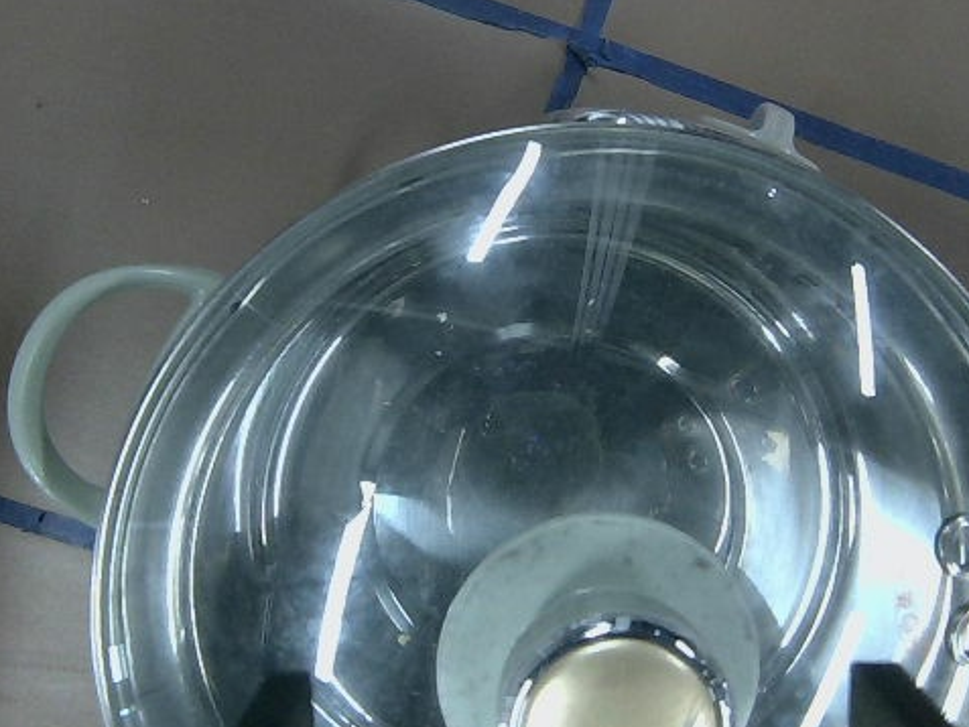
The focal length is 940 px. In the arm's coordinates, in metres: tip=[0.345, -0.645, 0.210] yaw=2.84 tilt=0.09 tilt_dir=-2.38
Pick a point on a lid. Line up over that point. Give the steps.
Lid: pixel (545, 390)
Going straight down, the gripper lands at: (566, 660)
Error right in the picture ~ 0.006 m (measured in the arm's xy plane; from this camera angle, the point appears left of the landing spot)
Error up in the picture ~ 0.042 m
Picture right, in the arm's axes = (cos(yaw), sin(yaw)) = (cos(2.84), sin(2.84)) = (-0.955, 0.297)
Picture up, in the arm's axes = (-sin(yaw), cos(yaw)) = (-0.297, -0.955)
Move = error right * picture right + error up * picture up = 0.006 * (-0.955, 0.297) + 0.042 * (-0.297, -0.955) = (-0.018, -0.038) m
New position = tip + move = (0.345, -0.645) + (-0.018, -0.038) = (0.327, -0.683) m
Length of the move = sqrt((-0.018)**2 + (-0.038)**2) = 0.042 m
Already lined up (within 0.02 m)? 0.042 >= 0.02, so no
